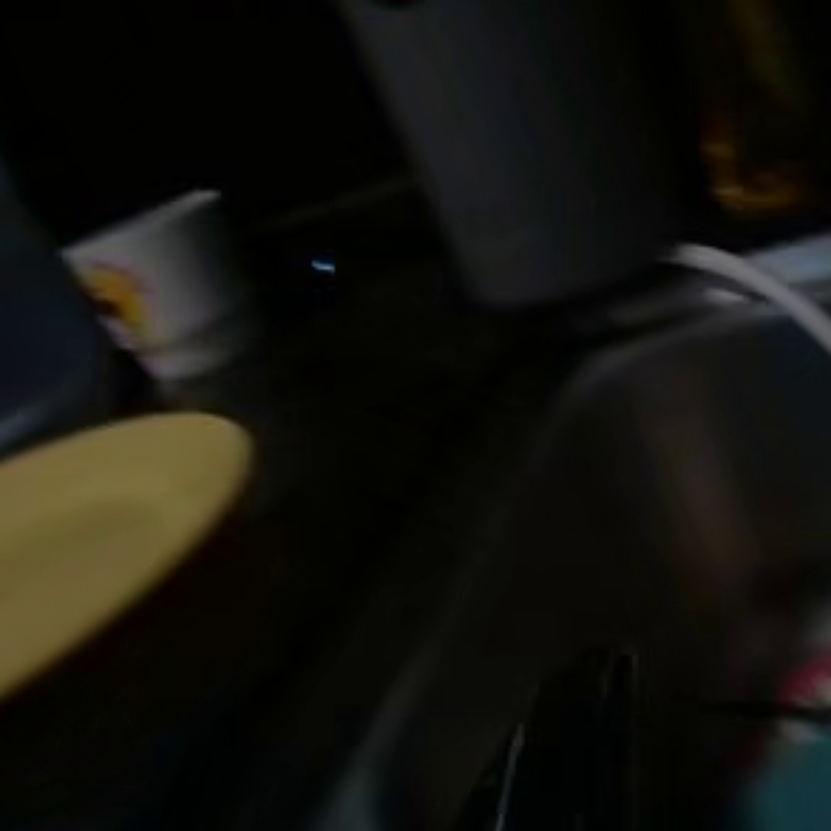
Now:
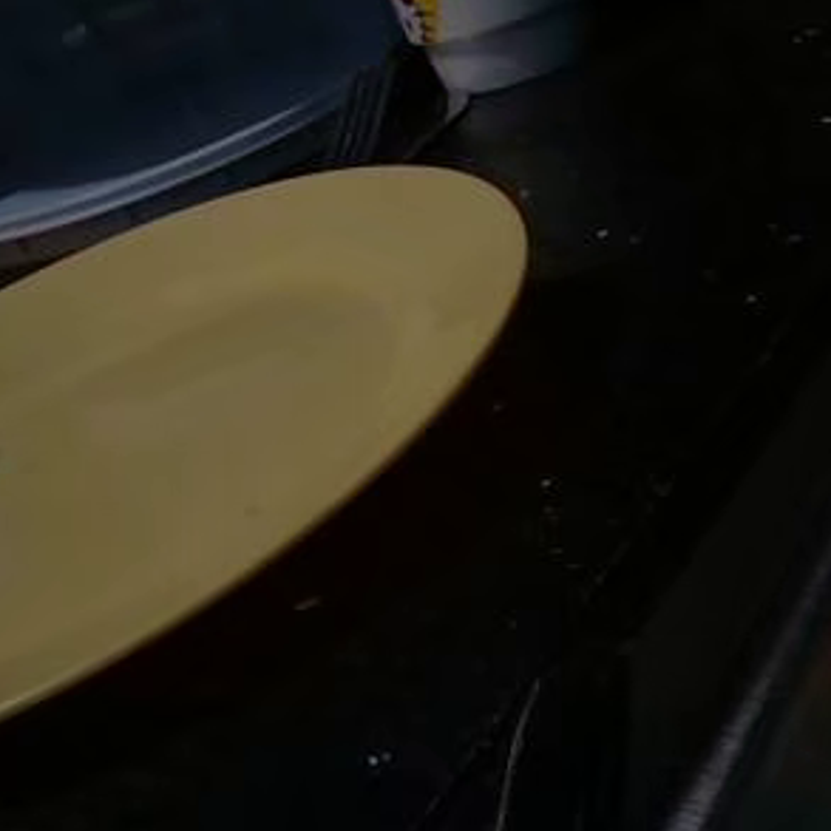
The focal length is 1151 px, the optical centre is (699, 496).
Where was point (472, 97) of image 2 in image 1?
[178, 381]
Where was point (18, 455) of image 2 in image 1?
out of view
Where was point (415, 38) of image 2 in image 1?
[126, 344]
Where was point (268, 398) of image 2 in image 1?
[72, 573]
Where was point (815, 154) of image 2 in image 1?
[427, 371]
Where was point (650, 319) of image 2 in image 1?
[331, 475]
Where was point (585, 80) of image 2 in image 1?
[264, 357]
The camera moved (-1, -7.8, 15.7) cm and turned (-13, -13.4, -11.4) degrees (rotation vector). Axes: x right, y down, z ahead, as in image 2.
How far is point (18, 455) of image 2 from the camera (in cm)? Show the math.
Match in image 1: out of view, so can't triangulate
Depth ≈ 28.6 cm
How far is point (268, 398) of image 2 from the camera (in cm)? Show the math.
Match in image 1: (72, 573)
Lens distortion: small
With the camera's turn undone = (72, 573) rotated by (13, 13.4, 11.4) degrees = (399, 224)
Parallax in y = 224 - 398 = -174 px
Pixels from centre = 224 - 496 = -272 px
Depth = (focal length × move down - pixels from centre × move ahead) / parallax = (1151 × (-7.8) - (-272) × 15.7) / (-174) = (-8977.8 - (-4270.4)) / (-174) = -4707.4 / (-174) = 27.1 cm
